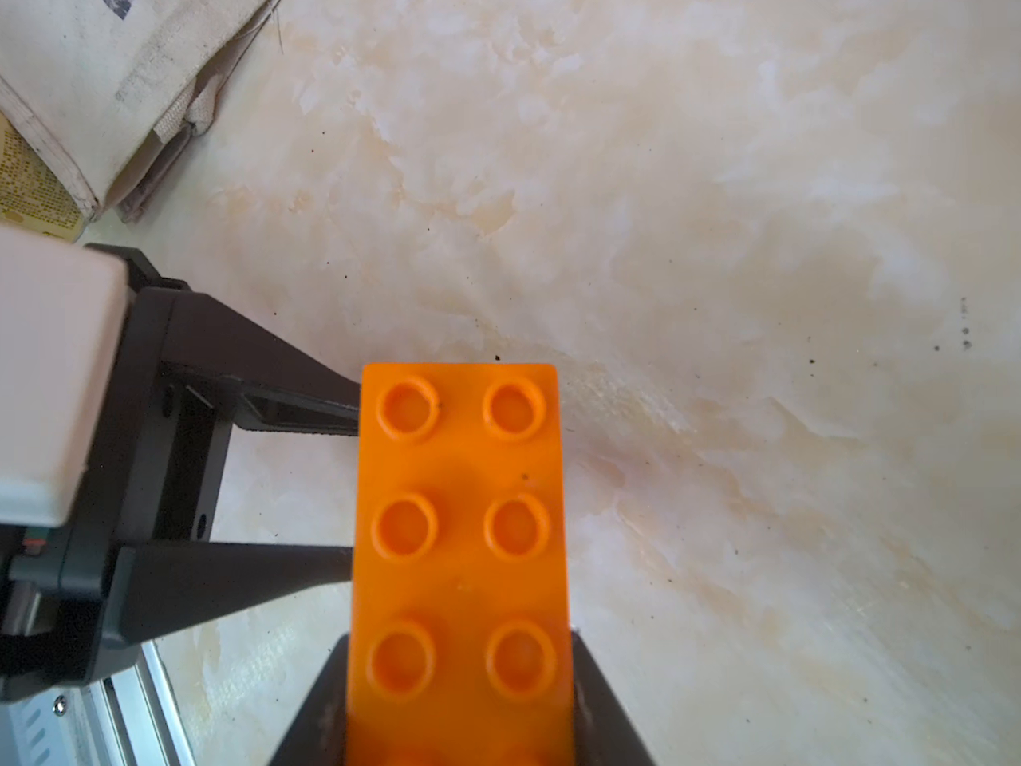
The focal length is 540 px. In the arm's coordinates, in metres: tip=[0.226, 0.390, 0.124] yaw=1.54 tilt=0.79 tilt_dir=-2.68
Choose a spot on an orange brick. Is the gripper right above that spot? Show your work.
Orange brick: pixel (461, 762)
Spot straight below the gripper: (455, 667)
Error right in the picture ≈ 0.012 m
Error up in the picture ≈ -0.003 m
Picture right, in the arm's axes = (cos(yaw), sin(yaw)) = (cos(1.54), sin(1.54)) = (0.031, 1.000)
Picture up, in the arm's axes = (-sin(yaw), cos(yaw)) = (-1.000, 0.031)
Move = error right * picture right + error up * picture up = 0.012 * (0.031, 1.000) + (-0.003) * (-1.000, 0.031) = (0.003, 0.012) m
New position = tip + move = (0.226, 0.390) + (0.003, 0.012) = (0.229, 0.402) m
Length of the move = sqrt(0.003^2 + 0.012^2) = 0.012 m
Lined up (within 0.02 m)? 0.012 < 0.02, so yes
